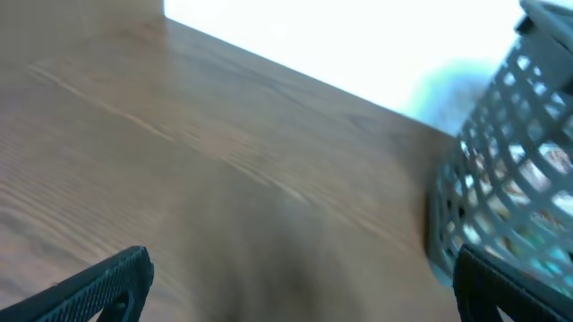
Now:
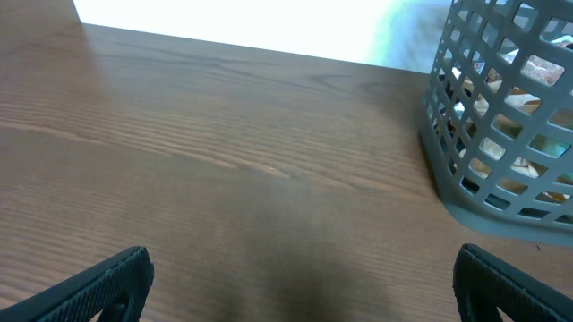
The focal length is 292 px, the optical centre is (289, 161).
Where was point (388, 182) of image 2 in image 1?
[388, 230]
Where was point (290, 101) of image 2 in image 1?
[325, 136]
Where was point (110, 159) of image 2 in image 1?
[175, 155]
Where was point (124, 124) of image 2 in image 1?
[188, 125]
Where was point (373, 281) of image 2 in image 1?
[354, 307]
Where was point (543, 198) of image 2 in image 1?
hidden
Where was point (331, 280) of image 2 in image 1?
[323, 298]
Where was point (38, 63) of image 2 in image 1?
[128, 51]
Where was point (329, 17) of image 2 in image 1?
[377, 66]
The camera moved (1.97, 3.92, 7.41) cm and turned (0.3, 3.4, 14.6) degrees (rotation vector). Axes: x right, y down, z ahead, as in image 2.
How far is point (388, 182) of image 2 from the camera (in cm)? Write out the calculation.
Same point in image 1: (388, 230)
Lens distortion: small
Corrected for the turn = (388, 230) rotated by (-0.3, -3.4, -14.6) degrees = (383, 206)
Disparity in y = 206 - 182 = 24 px
Pixels from centre = 206 - 161 = 45 px
Depth = (focal length × move down - pixels from centre × move ahead) / disparity = (292 × 3.92 - 45 × 7.41) / 24 = (1144.64 - 333.45) / 24 = 811.19 / 24 = 33.8 cm
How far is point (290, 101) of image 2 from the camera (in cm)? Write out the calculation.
Same point in image 1: (325, 136)
Lens distortion: small
Corrected for the turn = (325, 136) rotated by (-0.3, -3.4, -14.6) degrees = (300, 132)
Disparity in y = 132 - 101 = 31 px
Pixels from centre = 132 - 161 = -29 px
Depth = (focal length × move down - pixels from centre × move ahead) / disparity = (292 × 3.92 - (-29) × 7.41) / 31 = (1144.64 - (-214.89)) / 31 = 1359.53 / 31 = 43.9 cm
